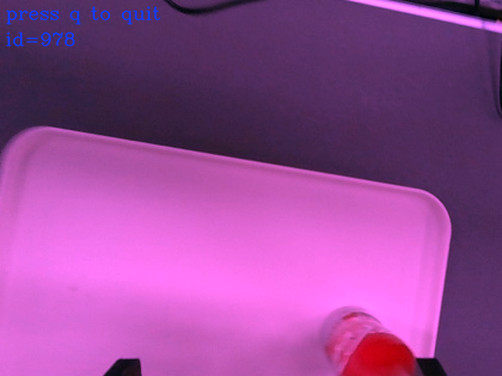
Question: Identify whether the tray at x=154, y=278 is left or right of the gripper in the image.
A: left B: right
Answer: A: left

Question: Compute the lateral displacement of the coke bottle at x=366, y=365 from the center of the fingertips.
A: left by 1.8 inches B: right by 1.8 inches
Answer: B: right by 1.8 inches

